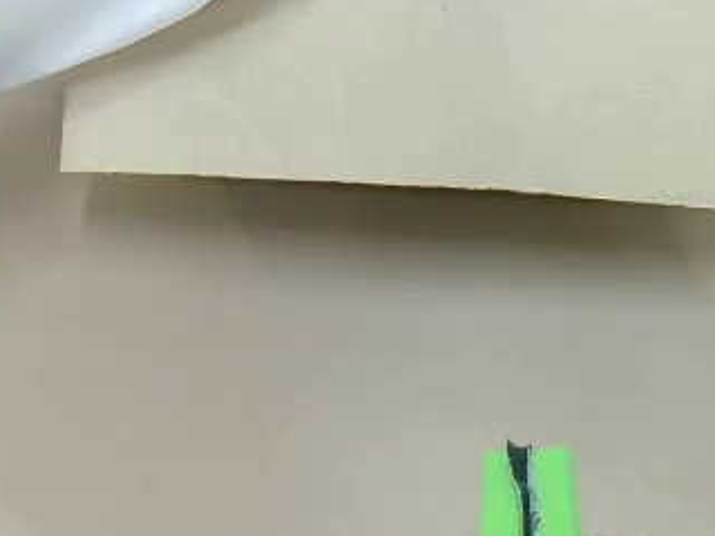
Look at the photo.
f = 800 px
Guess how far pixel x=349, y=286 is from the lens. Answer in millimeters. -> About 371 mm.
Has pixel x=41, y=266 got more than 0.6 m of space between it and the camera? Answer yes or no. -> No.
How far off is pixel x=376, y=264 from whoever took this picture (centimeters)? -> About 37 cm.
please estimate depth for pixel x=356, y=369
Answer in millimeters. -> About 354 mm.
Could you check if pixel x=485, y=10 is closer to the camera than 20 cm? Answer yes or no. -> No.
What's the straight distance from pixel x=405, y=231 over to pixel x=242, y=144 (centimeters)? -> About 9 cm.
